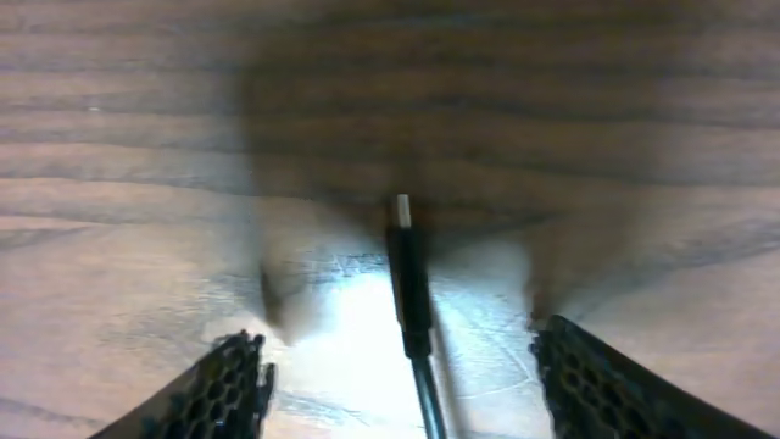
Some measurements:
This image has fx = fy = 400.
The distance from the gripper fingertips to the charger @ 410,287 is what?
My estimate: 22 mm.
